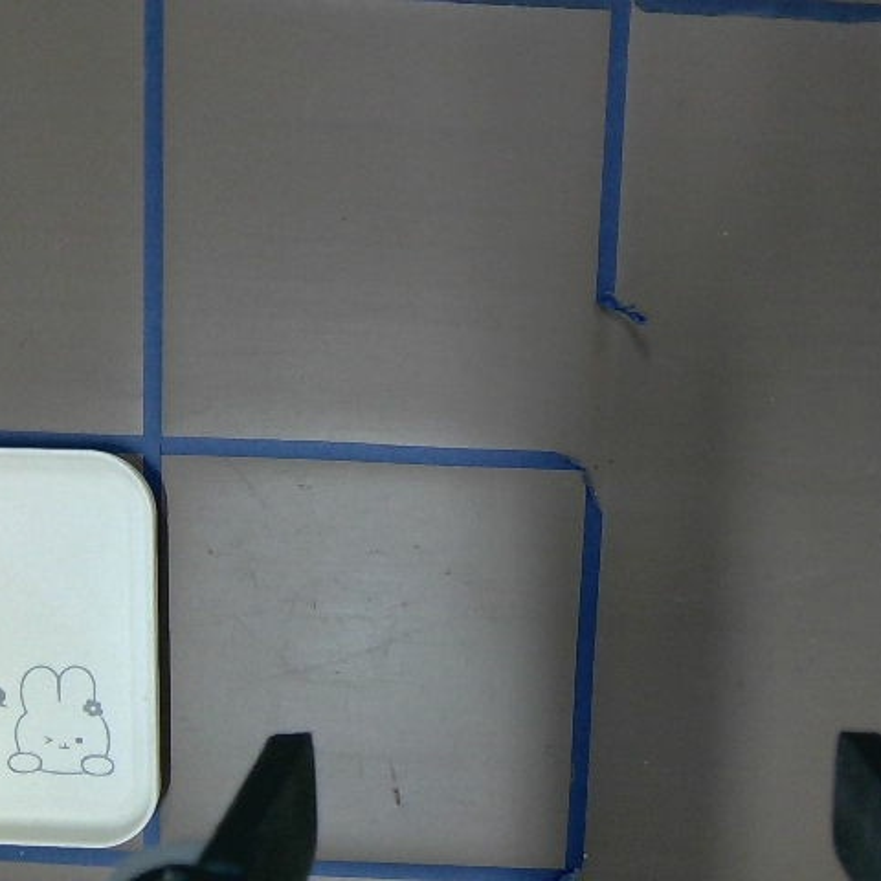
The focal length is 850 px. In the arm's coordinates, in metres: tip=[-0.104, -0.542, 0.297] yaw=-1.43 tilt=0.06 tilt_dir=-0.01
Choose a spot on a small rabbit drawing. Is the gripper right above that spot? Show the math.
Small rabbit drawing: at (61, 729)
Spot straight below the gripper: (539, 520)
Gap right in the image ≈ -0.270 m
Gap up in the image ≈ -0.112 m
Image right, in the arm's axes = (cos(yaw), sin(yaw)) = (cos(-1.43), sin(-1.43)) = (0.140, -0.990)
Image up, in the arm's axes = (-sin(yaw), cos(yaw)) = (0.990, 0.140)
Move = gap right * image right + gap up * image up = -0.270 * (0.140, -0.990) + (-0.112) * (0.990, 0.140) = (-0.149, 0.252) m
Target = tip + move = (-0.104, -0.542) + (-0.149, 0.252) = (-0.253, -0.290) m
Distance to move = sqrt((-0.149)^2 + 0.252^2) = 0.293 m
Lined up (within 0.02 m)? 0.293 >= 0.02, so no
